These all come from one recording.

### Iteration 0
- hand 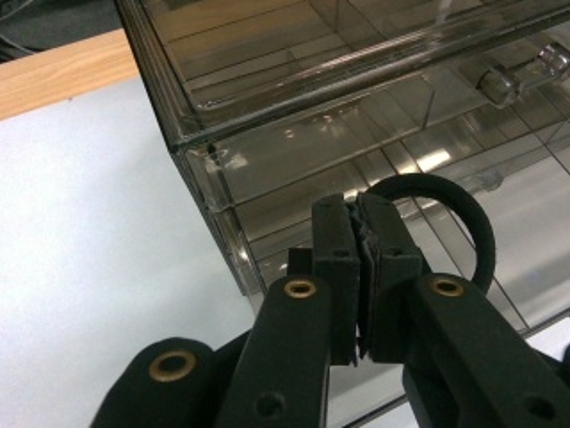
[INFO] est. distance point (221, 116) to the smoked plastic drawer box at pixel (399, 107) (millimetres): 58
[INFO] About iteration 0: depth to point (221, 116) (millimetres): 101

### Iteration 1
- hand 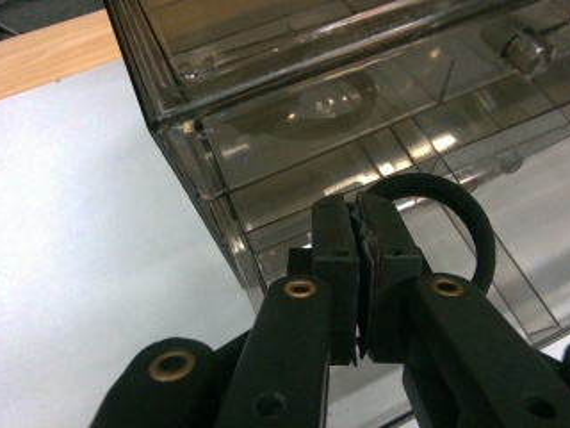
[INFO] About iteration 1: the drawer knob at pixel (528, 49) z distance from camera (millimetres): 106
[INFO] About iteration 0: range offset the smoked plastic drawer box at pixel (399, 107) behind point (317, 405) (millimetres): 74
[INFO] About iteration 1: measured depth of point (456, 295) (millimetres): 70
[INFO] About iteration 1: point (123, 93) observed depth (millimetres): 240
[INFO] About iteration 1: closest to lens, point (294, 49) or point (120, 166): point (294, 49)
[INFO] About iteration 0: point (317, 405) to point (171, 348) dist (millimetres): 27
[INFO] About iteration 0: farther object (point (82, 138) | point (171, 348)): point (82, 138)
